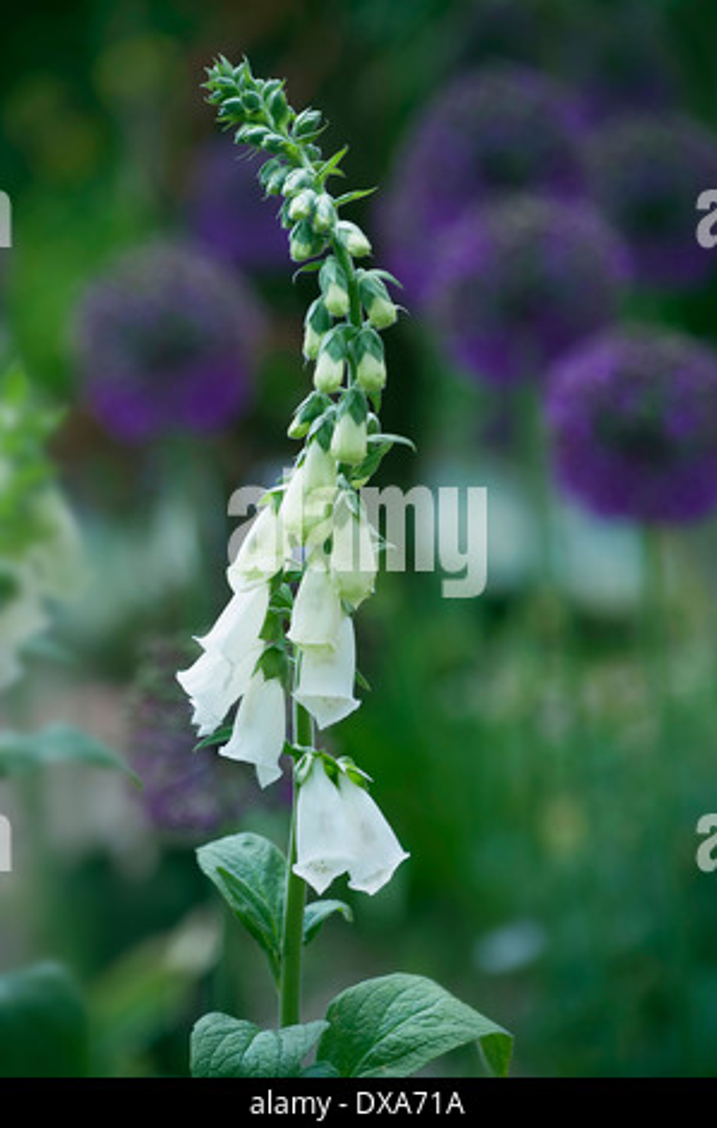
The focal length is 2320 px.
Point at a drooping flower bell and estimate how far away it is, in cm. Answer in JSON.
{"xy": [344, 834], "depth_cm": 78.1}
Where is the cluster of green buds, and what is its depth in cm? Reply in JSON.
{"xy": [332, 260], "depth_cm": 76.1}
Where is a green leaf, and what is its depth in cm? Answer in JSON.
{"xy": [404, 1028], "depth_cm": 81.3}
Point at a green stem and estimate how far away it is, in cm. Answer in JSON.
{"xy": [293, 903], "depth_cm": 80.5}
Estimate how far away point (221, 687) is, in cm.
79.4
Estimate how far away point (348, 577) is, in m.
0.770
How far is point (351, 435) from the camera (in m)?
0.754
